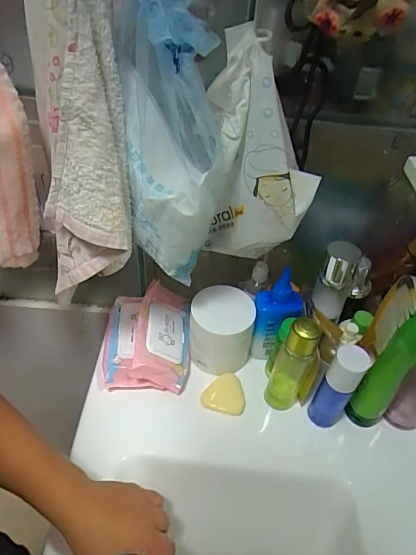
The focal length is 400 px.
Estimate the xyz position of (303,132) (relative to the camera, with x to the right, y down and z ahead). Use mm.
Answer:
(108, -164, 456)

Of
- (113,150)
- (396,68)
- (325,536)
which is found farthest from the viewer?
(325,536)

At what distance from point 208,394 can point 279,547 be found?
20.6 cm

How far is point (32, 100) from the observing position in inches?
17.42

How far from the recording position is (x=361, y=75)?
42.1cm

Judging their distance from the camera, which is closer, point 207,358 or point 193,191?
point 193,191

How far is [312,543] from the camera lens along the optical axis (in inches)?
19.65

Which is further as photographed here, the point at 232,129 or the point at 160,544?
the point at 160,544

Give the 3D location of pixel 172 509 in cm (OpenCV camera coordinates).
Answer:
(-4.6, 29.7, 51.6)

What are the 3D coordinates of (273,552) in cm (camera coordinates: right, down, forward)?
(8.3, 34.7, 50.9)

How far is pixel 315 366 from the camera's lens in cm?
49.9

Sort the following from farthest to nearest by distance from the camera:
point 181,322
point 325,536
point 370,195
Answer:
point 181,322 → point 370,195 → point 325,536

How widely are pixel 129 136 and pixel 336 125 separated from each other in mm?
238

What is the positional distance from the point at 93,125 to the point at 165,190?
0.286ft

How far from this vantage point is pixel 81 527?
0.396 metres

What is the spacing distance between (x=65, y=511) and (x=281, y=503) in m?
0.264

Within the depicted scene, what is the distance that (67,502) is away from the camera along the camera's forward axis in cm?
39.1

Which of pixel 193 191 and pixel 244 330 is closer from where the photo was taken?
pixel 193 191

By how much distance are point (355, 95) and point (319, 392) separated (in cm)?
35.5

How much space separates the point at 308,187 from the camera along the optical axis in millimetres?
418

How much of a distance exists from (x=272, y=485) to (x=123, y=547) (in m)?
0.192

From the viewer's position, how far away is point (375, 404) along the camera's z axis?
0.512m

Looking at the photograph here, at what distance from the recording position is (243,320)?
53.7 centimetres
